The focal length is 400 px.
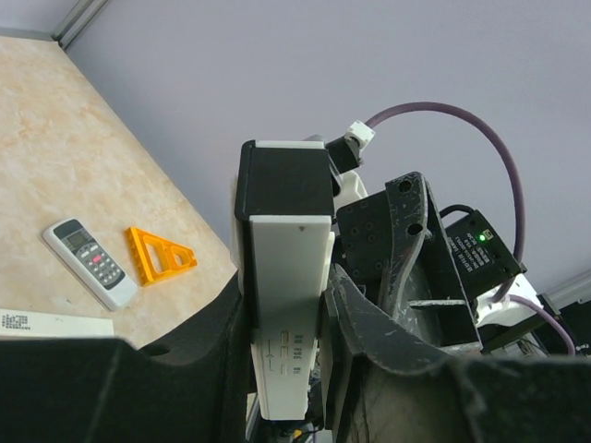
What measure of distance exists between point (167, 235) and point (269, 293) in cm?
62.8

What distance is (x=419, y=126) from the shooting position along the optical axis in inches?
29.66

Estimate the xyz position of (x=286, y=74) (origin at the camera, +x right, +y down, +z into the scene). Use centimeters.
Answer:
(-1.7, -28.2, 76.2)

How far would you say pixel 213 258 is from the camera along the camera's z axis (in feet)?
2.547

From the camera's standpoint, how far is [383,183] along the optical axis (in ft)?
2.620

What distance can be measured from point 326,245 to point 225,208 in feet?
2.606

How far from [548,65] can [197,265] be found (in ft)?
2.324

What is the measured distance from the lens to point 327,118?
0.778 meters

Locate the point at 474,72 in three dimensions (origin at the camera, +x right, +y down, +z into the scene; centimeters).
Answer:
(31.8, -26.6, 70.9)

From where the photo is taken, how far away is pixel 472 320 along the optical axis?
206 millimetres

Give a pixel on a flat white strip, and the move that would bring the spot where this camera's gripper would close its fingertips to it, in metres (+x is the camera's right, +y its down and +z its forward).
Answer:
(42,322), offset (-0.273, 0.090, 0.276)

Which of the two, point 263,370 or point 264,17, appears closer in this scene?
point 263,370

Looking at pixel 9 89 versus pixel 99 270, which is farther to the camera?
pixel 9 89

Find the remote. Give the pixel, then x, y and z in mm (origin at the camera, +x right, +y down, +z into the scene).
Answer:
(289,249), at (-1, 7, 97)

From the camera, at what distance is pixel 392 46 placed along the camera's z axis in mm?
716

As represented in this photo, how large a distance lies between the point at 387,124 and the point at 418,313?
2.039 feet

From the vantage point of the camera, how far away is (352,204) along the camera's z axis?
25.8 centimetres

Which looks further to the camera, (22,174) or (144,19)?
(144,19)

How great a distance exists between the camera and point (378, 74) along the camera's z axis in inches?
28.99

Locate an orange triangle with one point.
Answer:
[160, 254]
